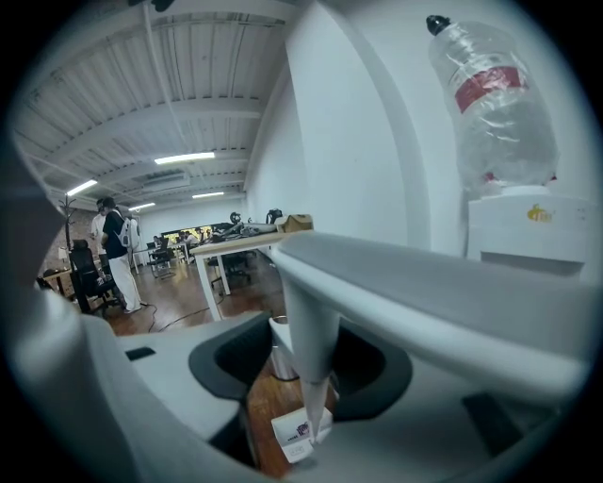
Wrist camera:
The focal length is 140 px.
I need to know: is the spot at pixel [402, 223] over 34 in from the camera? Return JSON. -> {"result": false}
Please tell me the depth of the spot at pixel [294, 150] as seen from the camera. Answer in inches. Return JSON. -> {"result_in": 53.1}
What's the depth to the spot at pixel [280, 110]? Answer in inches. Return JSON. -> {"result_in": 58.6}
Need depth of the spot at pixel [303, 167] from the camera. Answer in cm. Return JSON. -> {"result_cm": 124.9}
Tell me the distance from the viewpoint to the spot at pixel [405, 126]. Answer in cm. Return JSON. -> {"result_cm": 36.4}
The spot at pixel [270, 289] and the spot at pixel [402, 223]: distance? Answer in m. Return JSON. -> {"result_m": 1.755}
